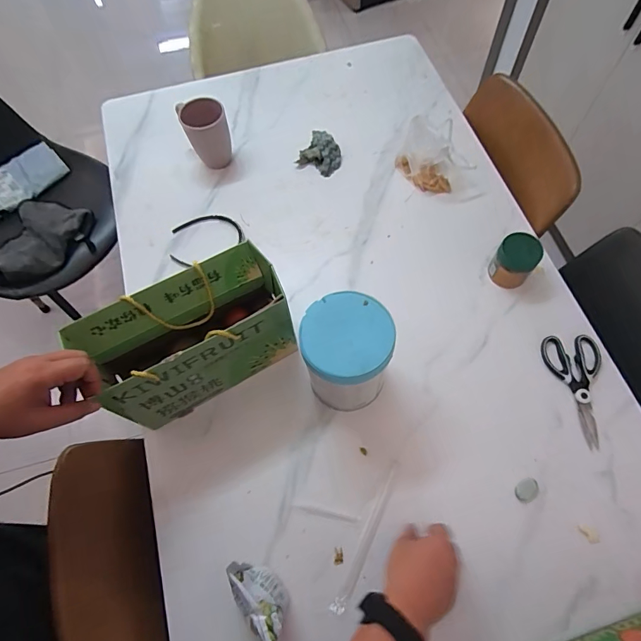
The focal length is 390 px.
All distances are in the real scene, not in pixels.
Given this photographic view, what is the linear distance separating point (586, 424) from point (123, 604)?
2.460 feet

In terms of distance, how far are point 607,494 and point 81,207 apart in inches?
57.84

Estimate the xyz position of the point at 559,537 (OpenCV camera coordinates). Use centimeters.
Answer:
(35.7, 32.4, 53.7)

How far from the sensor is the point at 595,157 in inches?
52.44

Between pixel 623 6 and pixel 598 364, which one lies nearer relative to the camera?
pixel 598 364

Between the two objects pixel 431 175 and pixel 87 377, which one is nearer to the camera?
pixel 87 377

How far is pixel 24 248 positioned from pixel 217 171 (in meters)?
0.672

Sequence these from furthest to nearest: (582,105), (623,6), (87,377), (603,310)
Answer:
(582,105)
(623,6)
(603,310)
(87,377)

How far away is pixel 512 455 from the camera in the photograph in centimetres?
58.5

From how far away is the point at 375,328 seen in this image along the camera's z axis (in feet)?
1.716

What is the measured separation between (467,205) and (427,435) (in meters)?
0.484

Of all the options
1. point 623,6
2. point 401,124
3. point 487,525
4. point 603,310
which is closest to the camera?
point 487,525

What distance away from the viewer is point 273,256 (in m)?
0.797

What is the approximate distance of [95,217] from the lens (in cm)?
125.8

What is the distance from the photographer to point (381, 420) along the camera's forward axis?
2.105 ft

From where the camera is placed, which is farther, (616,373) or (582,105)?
(582,105)

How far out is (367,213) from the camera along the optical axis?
0.832m

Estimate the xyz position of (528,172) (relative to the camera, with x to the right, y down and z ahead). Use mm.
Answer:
(417, -291, 806)

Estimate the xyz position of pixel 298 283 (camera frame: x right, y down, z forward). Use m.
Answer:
(-0.041, -0.066, 0.767)

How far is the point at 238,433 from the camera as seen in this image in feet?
2.259

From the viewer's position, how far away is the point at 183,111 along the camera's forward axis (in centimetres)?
82.6

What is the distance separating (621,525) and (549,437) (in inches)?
6.12

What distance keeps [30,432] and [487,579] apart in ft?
2.063
